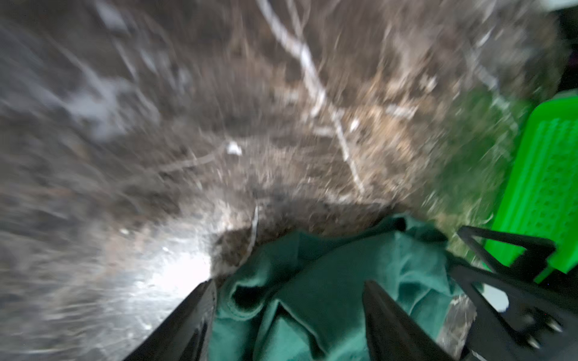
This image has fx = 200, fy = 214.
how far do I still have to push forward to be even with the green cloth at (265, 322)

1.0 centimetres

The green cloth — left of the gripper or not?
1. Yes
2. No

1.

